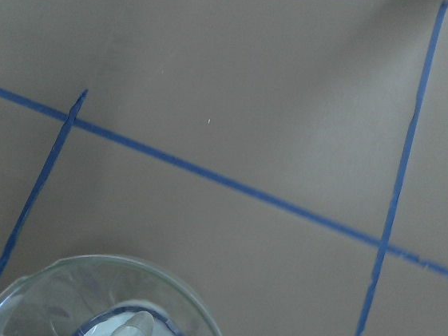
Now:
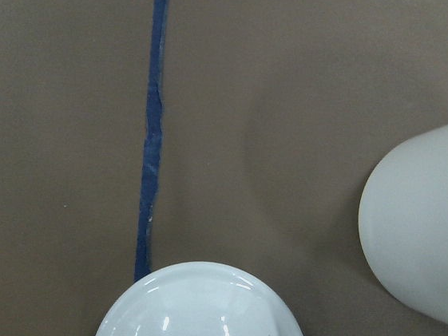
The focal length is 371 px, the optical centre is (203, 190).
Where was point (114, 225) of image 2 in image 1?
out of view
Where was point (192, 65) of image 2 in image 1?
[45, 215]
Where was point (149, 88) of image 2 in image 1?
[20, 221]
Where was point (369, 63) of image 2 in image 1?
[135, 237]
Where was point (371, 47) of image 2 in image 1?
[139, 230]
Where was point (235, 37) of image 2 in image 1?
[72, 207]
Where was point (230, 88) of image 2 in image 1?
[61, 232]
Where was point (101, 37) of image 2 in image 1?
[4, 189]
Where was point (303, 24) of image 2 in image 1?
[109, 209]
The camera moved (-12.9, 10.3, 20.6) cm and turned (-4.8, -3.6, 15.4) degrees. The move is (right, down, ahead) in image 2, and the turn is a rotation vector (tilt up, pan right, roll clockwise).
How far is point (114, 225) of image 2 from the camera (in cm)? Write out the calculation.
Match in image 1: out of view, so can't triangulate
Depth by eye ≈ 19.8 cm
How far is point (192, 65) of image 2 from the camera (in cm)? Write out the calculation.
Match in image 1: (45, 215)
Lens distortion: small
Without the rotation = (45, 215) rotated by (4.8, 3.6, -15.4) degrees = (80, 221)
Parallax in y = 221 - 65 = 156 px
Pixels from centre = 221 - 190 = 31 px
Depth = (focal length · move down - pixels from centre · move ahead) / parallax = (371 · 10.3 - 31 · 20.6) / 156 = (3821.3 - 638.6) / 156 = 3182.7 / 156 = 20.4 cm
